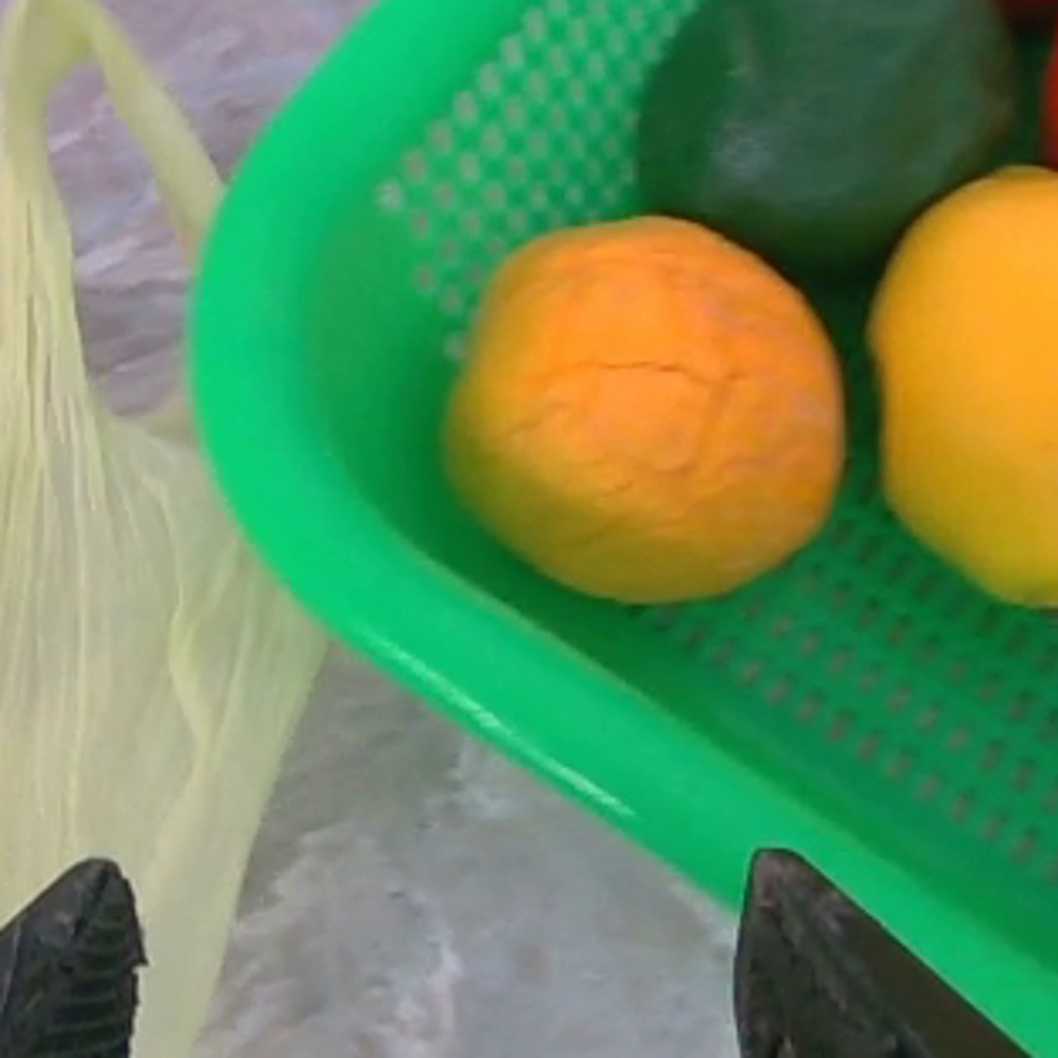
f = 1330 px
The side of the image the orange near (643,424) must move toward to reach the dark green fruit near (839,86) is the right.
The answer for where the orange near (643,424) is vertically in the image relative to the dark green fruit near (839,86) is down.
